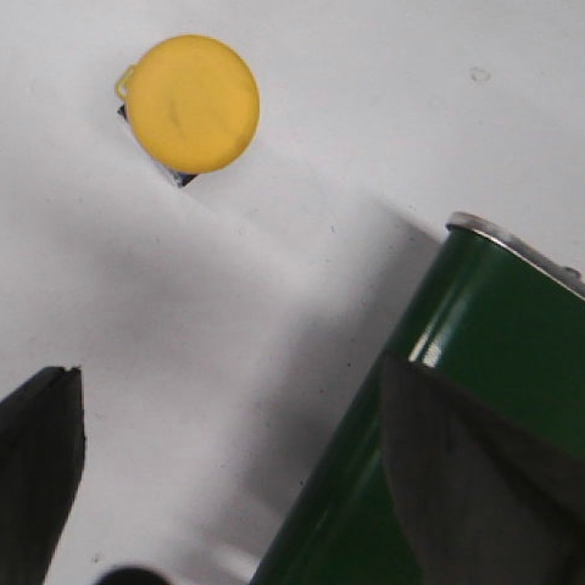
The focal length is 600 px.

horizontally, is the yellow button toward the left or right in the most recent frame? Left
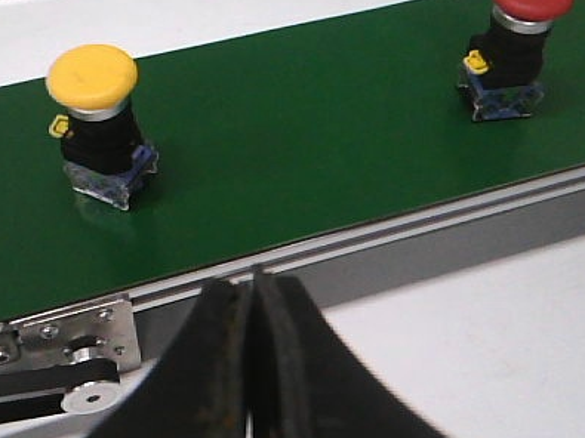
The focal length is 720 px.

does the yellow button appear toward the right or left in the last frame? Left
